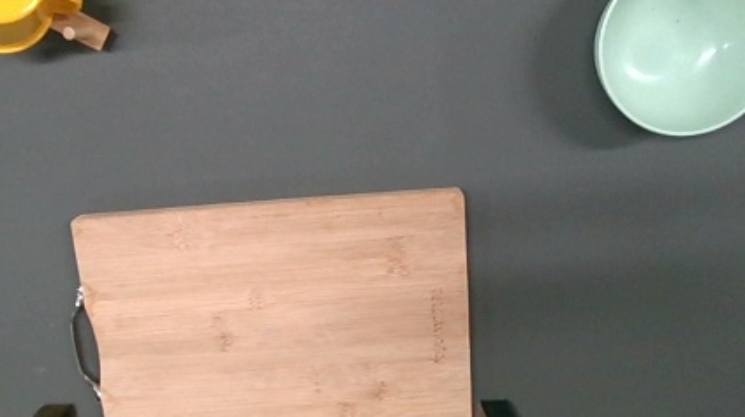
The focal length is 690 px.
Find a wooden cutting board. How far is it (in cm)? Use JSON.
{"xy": [286, 329], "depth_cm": 59.2}
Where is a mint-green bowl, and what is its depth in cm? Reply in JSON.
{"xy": [693, 30], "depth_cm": 53.3}
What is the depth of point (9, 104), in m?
0.569
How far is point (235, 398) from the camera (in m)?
0.609
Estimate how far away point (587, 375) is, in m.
0.607
